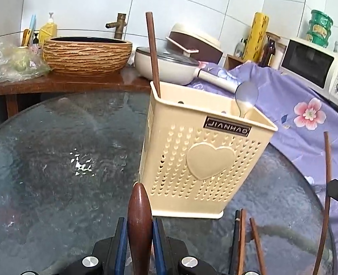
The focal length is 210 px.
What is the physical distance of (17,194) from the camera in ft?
0.714

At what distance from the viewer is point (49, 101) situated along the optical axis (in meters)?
0.491

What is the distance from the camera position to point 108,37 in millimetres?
1017

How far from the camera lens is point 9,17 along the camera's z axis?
1.958 feet

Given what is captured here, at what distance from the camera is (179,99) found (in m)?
0.248

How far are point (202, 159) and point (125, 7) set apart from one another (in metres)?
1.088

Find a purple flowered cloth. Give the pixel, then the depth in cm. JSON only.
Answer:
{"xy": [309, 119], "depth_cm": 75.6}

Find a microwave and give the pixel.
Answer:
[319, 69]

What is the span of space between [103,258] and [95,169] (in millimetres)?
250

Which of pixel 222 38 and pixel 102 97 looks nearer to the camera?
pixel 102 97

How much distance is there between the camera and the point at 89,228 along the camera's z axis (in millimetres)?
214

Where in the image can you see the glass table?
[35,199]

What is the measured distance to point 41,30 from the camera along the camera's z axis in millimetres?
793

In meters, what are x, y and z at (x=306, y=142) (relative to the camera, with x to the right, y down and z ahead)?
(0.578, -0.002, 0.723)

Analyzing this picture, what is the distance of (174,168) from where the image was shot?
0.724 ft

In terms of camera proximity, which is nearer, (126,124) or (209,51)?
(126,124)

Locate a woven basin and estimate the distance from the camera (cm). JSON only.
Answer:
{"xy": [87, 53], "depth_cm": 65.1}

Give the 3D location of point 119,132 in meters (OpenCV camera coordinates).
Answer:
(-0.105, -0.013, 0.431)

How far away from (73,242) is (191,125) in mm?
180

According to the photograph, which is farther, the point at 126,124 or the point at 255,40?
the point at 255,40

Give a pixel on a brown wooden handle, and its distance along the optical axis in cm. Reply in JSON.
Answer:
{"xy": [139, 229], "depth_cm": 10.4}

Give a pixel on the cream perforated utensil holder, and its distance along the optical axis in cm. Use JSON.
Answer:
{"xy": [203, 162], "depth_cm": 21.9}

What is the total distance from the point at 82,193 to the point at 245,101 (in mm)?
255
